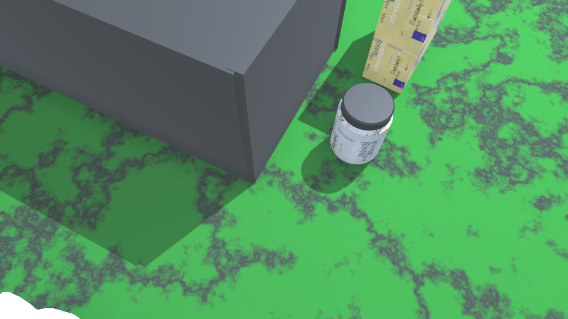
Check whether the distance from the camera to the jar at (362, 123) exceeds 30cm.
Yes
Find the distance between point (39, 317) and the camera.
The range from the camera to point (39, 317) is 35.9cm.
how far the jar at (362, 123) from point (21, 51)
Taking depth into account, the jar at (362, 123) and point (21, 51) are 45.0cm apart.
